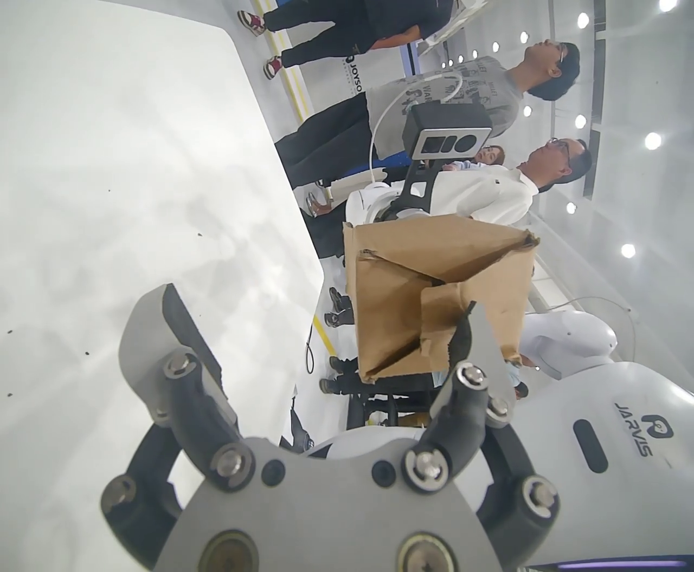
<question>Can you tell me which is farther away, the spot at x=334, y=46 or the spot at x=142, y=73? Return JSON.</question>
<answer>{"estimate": "spot at x=334, y=46"}</answer>
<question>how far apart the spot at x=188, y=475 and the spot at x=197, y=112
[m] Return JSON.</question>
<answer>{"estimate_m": 0.464}</answer>
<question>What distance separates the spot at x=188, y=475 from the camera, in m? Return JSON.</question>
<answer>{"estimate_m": 0.260}</answer>
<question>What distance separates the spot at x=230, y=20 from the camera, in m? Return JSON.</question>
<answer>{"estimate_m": 1.581}</answer>
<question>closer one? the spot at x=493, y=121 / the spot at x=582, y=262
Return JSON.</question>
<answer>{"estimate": "spot at x=493, y=121"}</answer>
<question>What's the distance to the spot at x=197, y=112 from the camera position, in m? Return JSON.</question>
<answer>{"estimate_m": 0.360}</answer>
